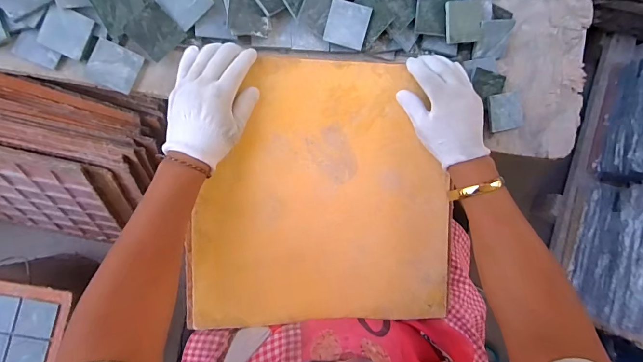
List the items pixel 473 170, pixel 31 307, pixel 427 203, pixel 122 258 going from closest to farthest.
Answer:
pixel 122 258
pixel 473 170
pixel 427 203
pixel 31 307

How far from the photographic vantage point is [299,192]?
41.4 centimetres

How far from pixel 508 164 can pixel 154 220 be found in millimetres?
1029

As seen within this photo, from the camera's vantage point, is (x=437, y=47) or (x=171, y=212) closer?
(x=171, y=212)

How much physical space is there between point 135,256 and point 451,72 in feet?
1.276

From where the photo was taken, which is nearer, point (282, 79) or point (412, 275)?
point (282, 79)

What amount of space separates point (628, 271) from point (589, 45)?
0.655 meters

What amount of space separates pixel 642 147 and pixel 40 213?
1424 millimetres

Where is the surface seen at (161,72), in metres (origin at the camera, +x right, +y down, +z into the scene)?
(-0.194, -0.132, 0.405)

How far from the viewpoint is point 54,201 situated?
66.0 cm

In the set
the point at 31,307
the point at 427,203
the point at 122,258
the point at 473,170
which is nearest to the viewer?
the point at 122,258

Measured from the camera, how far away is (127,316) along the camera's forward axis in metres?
0.284

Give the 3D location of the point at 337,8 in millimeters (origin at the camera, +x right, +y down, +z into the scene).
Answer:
(19, -205, 397)

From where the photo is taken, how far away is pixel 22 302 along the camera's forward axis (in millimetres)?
481

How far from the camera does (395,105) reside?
1.370ft

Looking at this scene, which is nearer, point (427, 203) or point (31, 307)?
point (427, 203)

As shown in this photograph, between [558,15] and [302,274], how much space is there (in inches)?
20.10

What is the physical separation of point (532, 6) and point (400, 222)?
1.168ft

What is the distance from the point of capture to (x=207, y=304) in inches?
16.11

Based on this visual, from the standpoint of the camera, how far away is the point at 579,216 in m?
0.898

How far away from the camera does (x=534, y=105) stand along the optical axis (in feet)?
1.512

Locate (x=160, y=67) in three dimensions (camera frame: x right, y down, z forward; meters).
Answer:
(-0.196, -0.137, 0.405)

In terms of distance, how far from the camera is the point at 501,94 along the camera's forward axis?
0.441 metres
